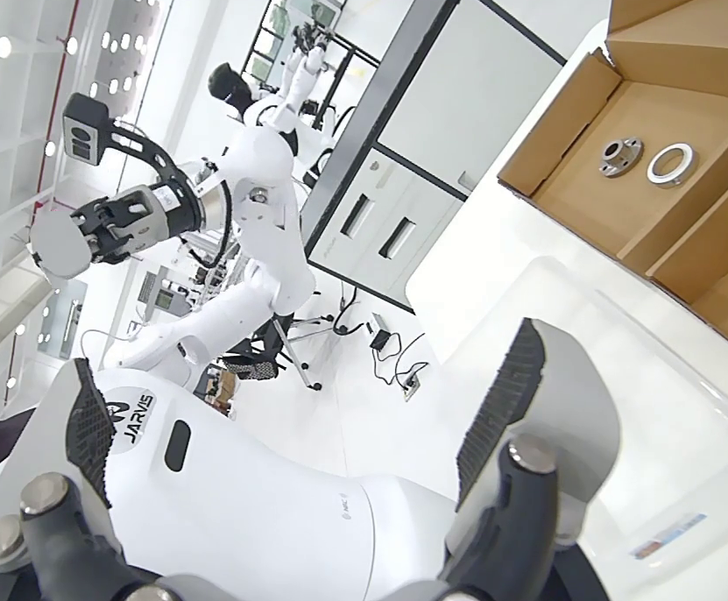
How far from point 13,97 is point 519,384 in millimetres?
5342

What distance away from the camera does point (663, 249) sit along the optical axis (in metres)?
0.447

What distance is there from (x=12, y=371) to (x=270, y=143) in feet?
18.889

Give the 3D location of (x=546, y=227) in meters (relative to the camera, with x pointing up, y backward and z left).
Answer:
(0.109, -0.675, -0.268)

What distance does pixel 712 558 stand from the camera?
325 millimetres

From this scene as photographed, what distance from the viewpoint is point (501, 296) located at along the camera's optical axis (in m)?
0.698

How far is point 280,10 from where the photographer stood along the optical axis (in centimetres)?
455.3

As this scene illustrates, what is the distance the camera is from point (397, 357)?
8.352 feet

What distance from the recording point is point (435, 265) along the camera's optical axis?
3.050 ft

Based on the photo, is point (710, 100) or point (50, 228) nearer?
point (50, 228)

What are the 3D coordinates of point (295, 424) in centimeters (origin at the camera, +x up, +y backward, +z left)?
(-105.5, -346.4, 61.6)

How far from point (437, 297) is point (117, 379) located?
0.602 meters

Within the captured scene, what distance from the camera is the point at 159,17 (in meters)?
4.523

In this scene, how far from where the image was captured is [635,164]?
1.893 feet

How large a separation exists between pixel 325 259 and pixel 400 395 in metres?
1.351

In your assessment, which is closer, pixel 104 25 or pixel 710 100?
pixel 710 100

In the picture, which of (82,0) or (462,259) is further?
(82,0)
